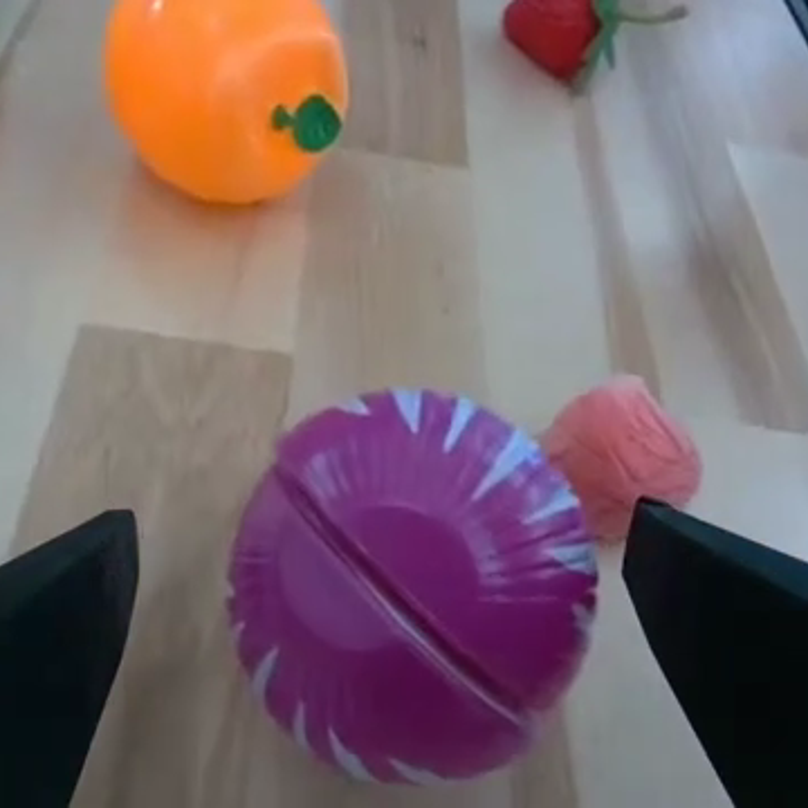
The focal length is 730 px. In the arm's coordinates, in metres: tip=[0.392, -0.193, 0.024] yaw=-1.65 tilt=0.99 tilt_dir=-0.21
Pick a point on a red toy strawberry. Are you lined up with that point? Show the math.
Red toy strawberry: pixel (559, 32)
Spot straight below the gripper: (377, 538)
Offset right in the picture ≈ 0.069 m
Offset up in the picture ≈ 0.180 m
Picture right, in the arm's axes = (cos(yaw), sin(yaw)) = (cos(-1.65), sin(-1.65)) = (-0.079, -0.997)
Picture up, in the arm's axes = (-sin(yaw), cos(yaw)) = (0.997, -0.079)
Move = offset right × picture right + offset up × picture up = 0.069 × (-0.079, -0.997) + 0.180 × (0.997, -0.079) = (0.174, -0.083) m
Goal = tip + move = (0.392, -0.193) + (0.174, -0.083) = (0.566, -0.276) m
Length of the move = √(0.174² + (-0.083)²) = 0.193 m
Lined up (within 0.02 m)? 0.193 ≥ 0.02, so no
